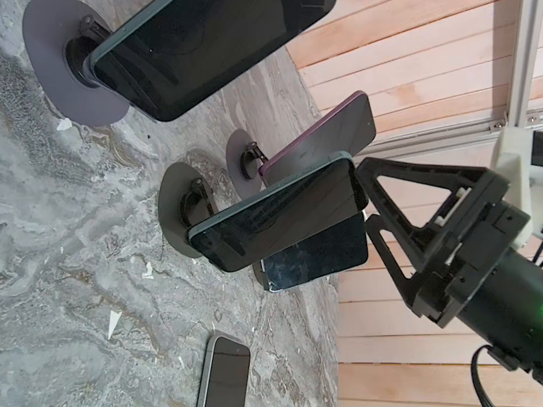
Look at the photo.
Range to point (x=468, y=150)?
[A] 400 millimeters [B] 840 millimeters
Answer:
B
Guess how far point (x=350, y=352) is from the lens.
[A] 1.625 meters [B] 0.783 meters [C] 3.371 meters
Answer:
B
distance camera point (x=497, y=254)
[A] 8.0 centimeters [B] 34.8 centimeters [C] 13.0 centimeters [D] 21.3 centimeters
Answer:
D
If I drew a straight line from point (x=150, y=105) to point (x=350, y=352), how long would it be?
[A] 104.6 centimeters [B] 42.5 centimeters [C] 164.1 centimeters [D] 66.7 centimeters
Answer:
D
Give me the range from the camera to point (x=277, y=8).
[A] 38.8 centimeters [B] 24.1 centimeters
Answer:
B
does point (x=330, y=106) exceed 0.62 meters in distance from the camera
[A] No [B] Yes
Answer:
B
